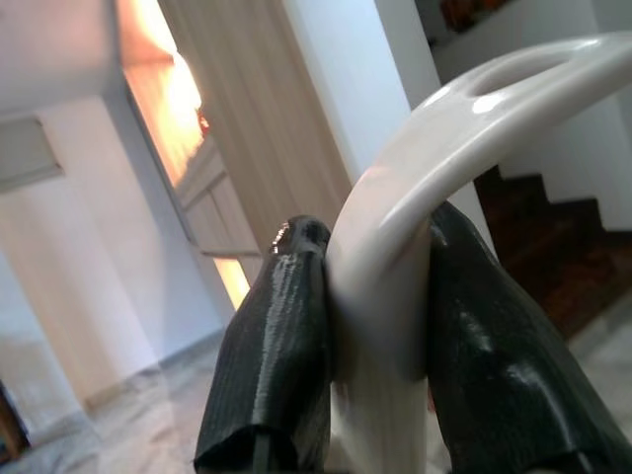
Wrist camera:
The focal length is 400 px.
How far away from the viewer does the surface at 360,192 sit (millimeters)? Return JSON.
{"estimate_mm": 71}
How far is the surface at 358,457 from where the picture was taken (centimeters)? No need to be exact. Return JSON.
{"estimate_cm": 9}
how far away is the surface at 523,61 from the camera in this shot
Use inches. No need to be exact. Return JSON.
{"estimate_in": 3}
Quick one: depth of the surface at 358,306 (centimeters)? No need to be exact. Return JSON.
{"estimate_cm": 7}
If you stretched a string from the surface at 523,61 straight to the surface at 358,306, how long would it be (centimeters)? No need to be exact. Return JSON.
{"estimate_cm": 5}
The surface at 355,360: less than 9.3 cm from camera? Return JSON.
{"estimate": true}
